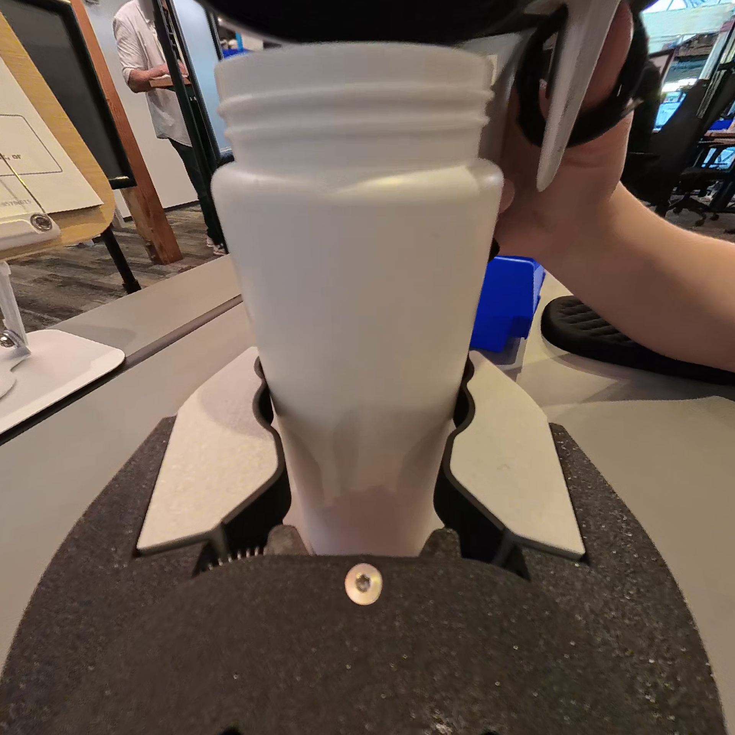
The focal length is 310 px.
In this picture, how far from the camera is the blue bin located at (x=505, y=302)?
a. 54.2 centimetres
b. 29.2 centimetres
b
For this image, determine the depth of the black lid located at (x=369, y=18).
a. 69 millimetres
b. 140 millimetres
a
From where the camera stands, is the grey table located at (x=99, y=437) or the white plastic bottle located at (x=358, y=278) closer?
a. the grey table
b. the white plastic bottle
b
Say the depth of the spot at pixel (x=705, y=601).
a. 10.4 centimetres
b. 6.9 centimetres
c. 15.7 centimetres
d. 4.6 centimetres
c
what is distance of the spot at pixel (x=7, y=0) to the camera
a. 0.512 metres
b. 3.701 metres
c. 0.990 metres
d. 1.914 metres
a
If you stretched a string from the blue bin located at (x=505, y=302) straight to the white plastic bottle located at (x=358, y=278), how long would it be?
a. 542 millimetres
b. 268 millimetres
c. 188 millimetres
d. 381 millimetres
b
